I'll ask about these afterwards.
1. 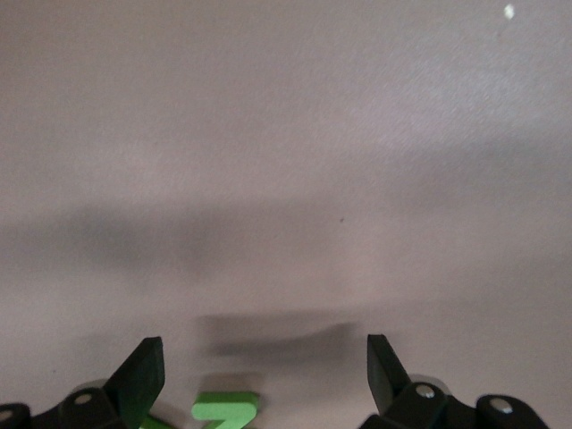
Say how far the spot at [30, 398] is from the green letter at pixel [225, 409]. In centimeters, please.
Estimated: 10 centimeters.
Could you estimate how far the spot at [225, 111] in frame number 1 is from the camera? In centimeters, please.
About 15 centimeters from the camera.
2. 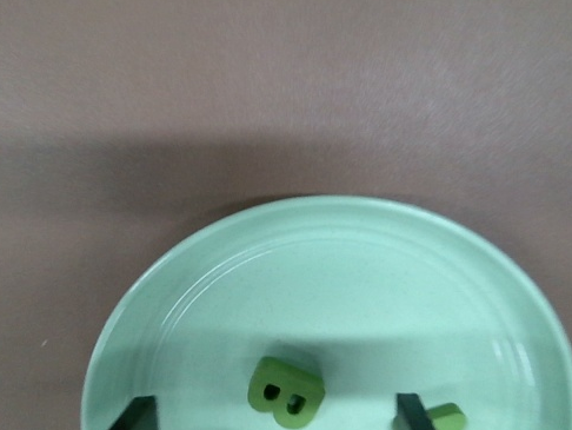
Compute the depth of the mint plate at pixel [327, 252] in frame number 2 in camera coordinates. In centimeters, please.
I'd estimate 18 centimeters.
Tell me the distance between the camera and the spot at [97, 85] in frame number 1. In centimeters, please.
Roughly 15 centimeters from the viewpoint.
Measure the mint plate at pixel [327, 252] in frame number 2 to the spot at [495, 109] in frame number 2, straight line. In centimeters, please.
approx 9 centimeters
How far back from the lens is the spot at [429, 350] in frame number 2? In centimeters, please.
Its depth is about 19 centimeters.
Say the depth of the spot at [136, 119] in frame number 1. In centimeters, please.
16 centimeters or so.
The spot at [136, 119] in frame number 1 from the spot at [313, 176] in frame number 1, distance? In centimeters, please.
That's roughly 8 centimeters.
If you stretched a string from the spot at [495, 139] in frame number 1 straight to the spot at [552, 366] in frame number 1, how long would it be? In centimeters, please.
Roughly 11 centimeters in a straight line.
